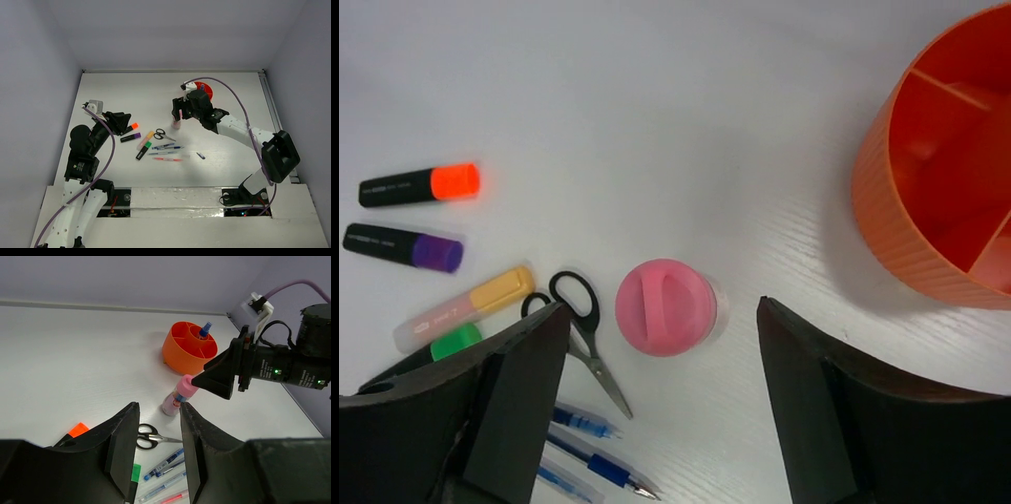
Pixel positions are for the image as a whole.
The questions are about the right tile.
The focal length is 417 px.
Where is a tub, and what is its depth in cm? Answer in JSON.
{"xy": [927, 189], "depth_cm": 24.7}
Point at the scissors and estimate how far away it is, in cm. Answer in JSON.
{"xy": [594, 364], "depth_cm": 29.8}
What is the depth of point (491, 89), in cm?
34.7
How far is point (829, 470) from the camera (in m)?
0.083
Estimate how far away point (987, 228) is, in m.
0.195
